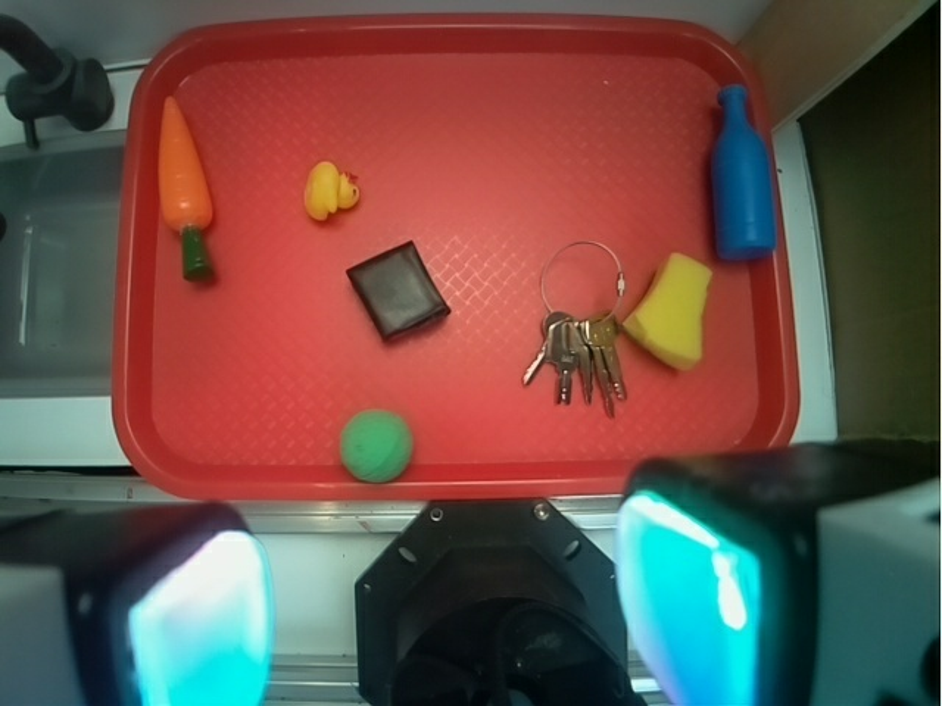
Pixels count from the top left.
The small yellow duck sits 290 mm from the camera.
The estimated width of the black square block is 40 mm.
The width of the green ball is 39 mm.
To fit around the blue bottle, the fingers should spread 36 mm.
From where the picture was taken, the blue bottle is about 293 mm away.
